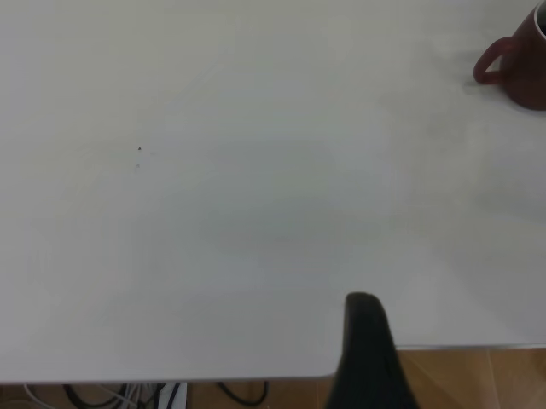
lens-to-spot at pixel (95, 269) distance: 49.1 centimeters
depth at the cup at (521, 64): 52.0 centimeters
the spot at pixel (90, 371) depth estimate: 45.3 centimeters
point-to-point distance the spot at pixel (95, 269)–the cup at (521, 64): 45.7 centimeters
